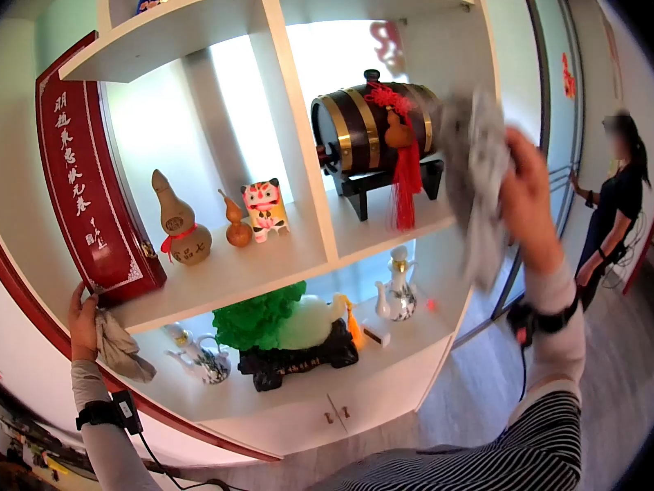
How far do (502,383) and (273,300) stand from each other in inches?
62.45

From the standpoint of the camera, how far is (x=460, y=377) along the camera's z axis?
4.257 ft

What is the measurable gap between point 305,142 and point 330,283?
52.2 cm

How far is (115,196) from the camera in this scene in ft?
0.936

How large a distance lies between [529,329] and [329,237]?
0.297 metres

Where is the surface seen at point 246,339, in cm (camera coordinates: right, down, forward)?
(-16.2, 19.2, 47.1)

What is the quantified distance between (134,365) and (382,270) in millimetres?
700

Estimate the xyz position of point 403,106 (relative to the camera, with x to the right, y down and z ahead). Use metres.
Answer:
(0.111, -0.196, 0.308)

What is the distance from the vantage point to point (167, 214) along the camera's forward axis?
0.347 meters

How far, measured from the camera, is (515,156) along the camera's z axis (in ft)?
0.563

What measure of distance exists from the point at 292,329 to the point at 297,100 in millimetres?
431

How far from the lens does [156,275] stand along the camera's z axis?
357 millimetres

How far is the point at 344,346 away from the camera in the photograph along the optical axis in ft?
1.974

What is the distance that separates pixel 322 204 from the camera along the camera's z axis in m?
0.301

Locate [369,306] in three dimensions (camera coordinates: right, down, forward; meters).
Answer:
(0.140, 0.200, 0.805)

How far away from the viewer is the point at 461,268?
26.4cm

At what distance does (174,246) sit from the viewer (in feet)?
1.219
